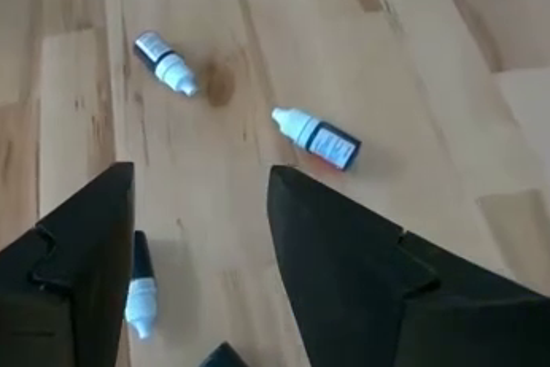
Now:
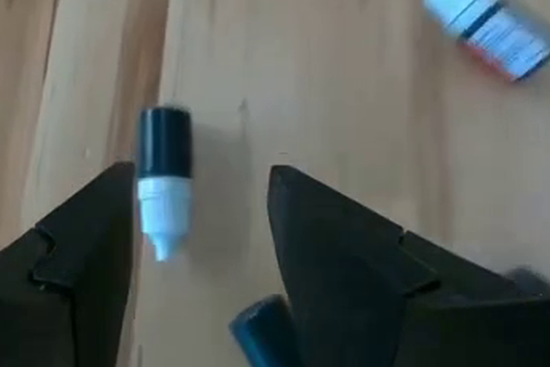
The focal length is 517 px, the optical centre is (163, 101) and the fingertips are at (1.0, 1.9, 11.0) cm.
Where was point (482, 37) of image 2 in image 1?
[316, 146]
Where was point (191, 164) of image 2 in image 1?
[152, 268]
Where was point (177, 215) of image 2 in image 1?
[148, 304]
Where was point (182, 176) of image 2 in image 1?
[149, 277]
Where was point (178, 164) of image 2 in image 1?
[145, 269]
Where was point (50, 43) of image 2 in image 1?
[38, 205]
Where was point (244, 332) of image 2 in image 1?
out of view
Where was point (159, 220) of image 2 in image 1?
[138, 309]
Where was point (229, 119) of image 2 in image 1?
[171, 233]
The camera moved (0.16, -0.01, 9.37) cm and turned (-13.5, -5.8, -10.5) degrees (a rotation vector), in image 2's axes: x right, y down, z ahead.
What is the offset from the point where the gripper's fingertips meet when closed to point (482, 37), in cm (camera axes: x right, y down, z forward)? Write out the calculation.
Same point in image 1: (316, 146)
Lens distortion: small
Corrected for the turn = (316, 146) rotated by (13.5, 5.8, 10.5) degrees = (375, 57)
Parallax in x = 375 - 482 = -107 px
Pixels from centre = 375 - 163 = 212 px
Depth = (focal length · move right - pixels from centre · move ahead) / parallax = (517 · 0.16 - 212 · 9.37) / (-107) = (82.72 - 1986.44) / (-107) = -1903.72 / (-107) = 17.8 cm
Right of the camera ≈ 11.1 cm
Down from the camera ≈ -2.2 cm
Offset = (right, down, depth) - fingertips = (11.1, -2.2, 17.8) - (1.0, 1.9, 11.0) = (10.1, -4.1, 6.8) cm
Would closing now pinch that exact spot? no
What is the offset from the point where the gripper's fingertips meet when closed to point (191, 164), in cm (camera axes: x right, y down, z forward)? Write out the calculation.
Same point in image 1: (152, 268)
Lens distortion: small
Corrected for the turn = (152, 268) rotated by (13.5, 5.8, 10.5) degrees = (186, 142)
Parallax in y = 142 - 164 = -22 px
Pixels from centre = 142 - 101 = 41 px
Depth = (focal length · move down - pixels from centre · move ahead) / parallax = (517 · (-0.01) - 41 · 9.37) / (-22) = (-5.17 - 384.17) / (-22) = -389.34 / (-22) = 17.7 cm
Right of the camera = (x - centre x) · depth / focal length = (191 - 163) · 17.7 / 517 = 1.0 cm
Down from the camera = (y - centre y) · depth / focal length = (164 - 101) · 17.7 / 517 = 2.2 cm
Offset = (right, down, depth) - fingertips = (1.0, 2.2, 17.7) - (1.0, 1.9, 11.0) = (0.0, 0.3, 6.7) cm
Would closing now pinch that exact spot? no
